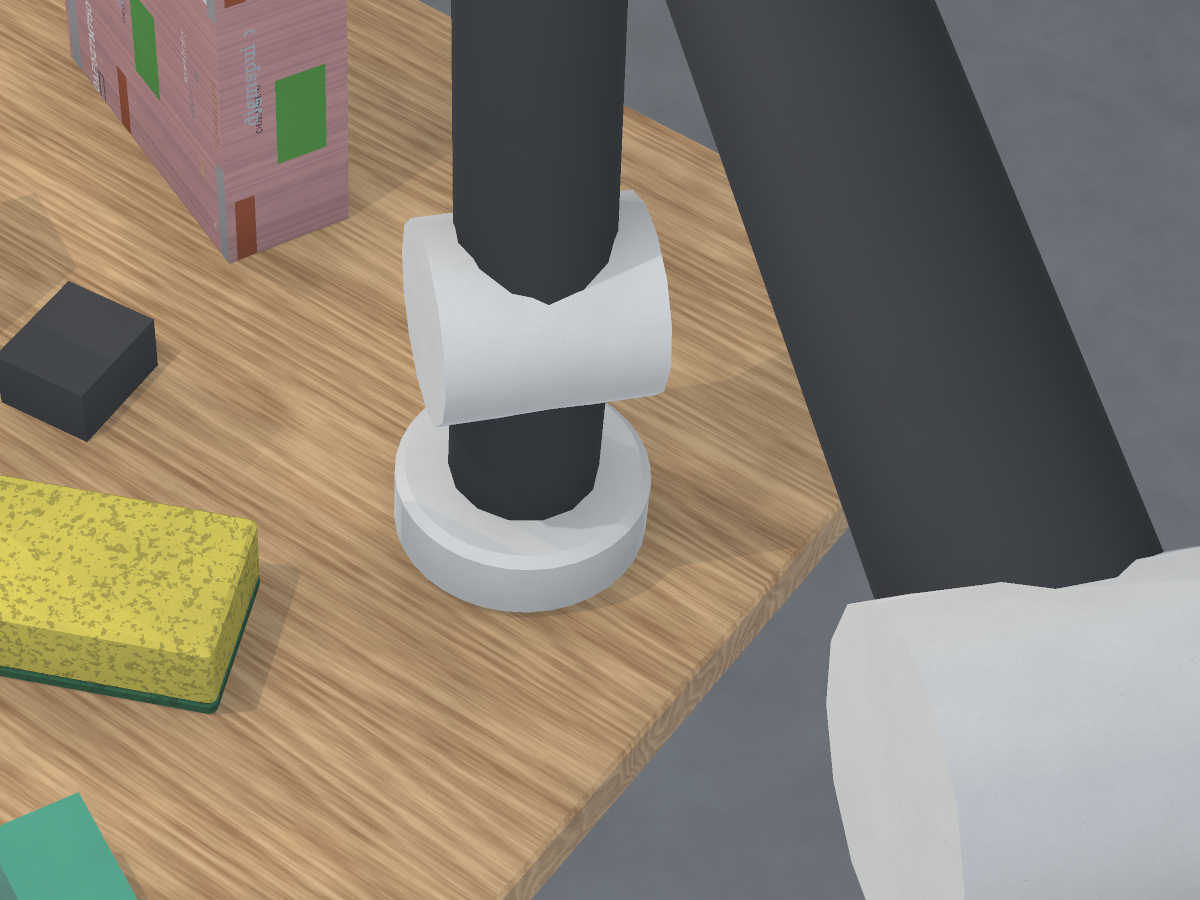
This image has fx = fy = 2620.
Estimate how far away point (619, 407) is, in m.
1.133
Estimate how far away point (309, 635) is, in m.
1.040
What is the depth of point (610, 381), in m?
0.977
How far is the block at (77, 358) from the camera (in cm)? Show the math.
Actual size ≈ 6.1 cm
Edge pixels: (27, 413), (125, 307)
Size in pixels = √((125 − 27)² + (413 − 307)²) = 144 px
Depth = focal length × actual size ÷ size in pixels = 2620 × 6.1 ÷ 144 = 111.0 cm
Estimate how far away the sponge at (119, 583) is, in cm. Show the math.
Actual size ≈ 7.7 cm
Edge pixels: (100, 693), (135, 499)
Size in pixels = √((135 − 100)² + (693 − 499)²) = 197 px
Depth = focal length × actual size ÷ size in pixels = 2620 × 7.7 ÷ 197 = 102.4 cm
